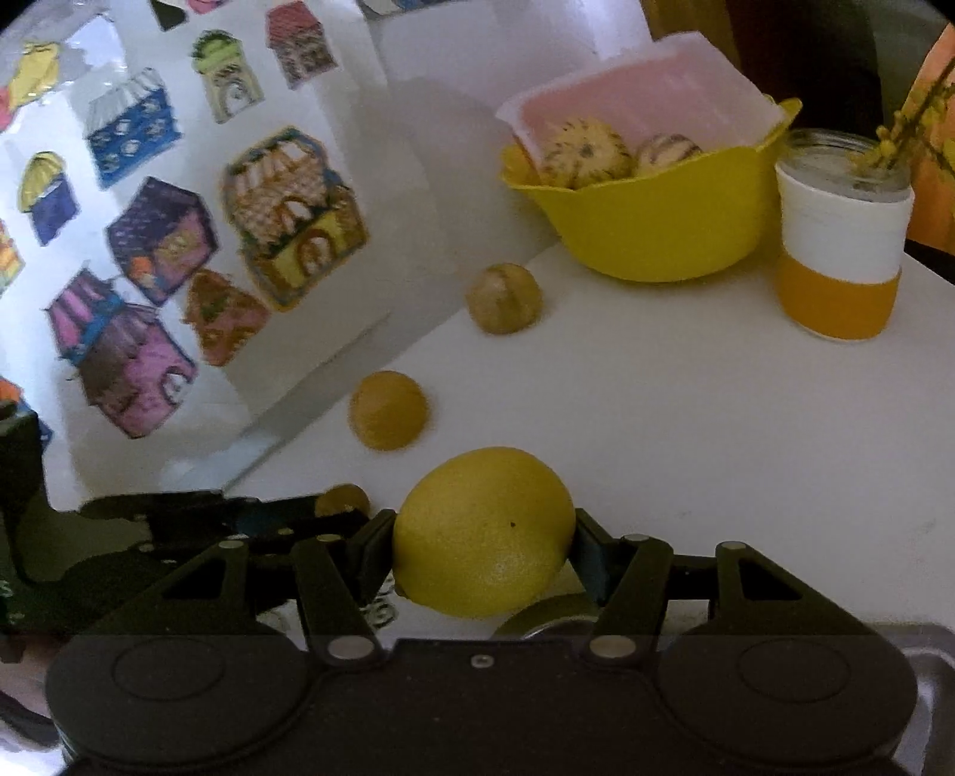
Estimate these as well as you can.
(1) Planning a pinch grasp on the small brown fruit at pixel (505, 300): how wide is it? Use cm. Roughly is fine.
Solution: 5
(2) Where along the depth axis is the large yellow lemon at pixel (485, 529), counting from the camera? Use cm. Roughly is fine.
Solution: 11
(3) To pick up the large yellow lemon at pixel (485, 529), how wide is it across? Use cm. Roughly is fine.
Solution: 5
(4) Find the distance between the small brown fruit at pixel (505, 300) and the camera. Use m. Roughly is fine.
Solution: 0.28
